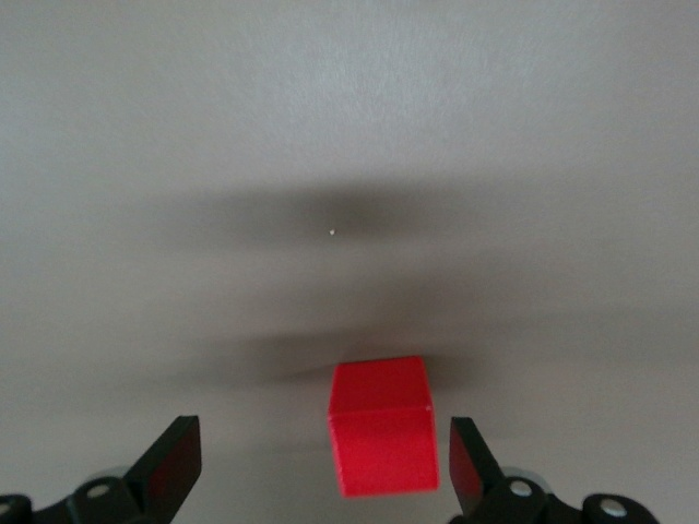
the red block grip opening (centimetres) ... 5
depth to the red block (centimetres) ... 20
